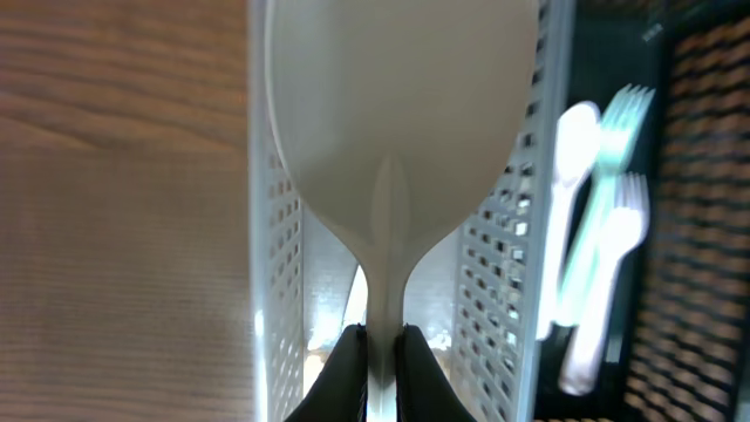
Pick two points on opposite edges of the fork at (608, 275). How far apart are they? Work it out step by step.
Real size ≈ 15.8 cm
Edges: (570, 393), (641, 176)
Size in the image = √((641 − 570)² + (393 − 176)²) = 228 px
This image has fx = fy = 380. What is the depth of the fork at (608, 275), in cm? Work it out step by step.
Distance = focal length × real size ÷ size in the image = 380 × 15.8 ÷ 228 = 26.3 cm
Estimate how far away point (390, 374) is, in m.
0.092
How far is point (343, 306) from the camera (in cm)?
25.3
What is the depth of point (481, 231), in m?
0.225
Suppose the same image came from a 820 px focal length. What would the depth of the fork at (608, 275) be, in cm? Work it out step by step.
Distance = focal length × real size ÷ size in the image = 820 × 15.8 ÷ 228 = 56.8 cm
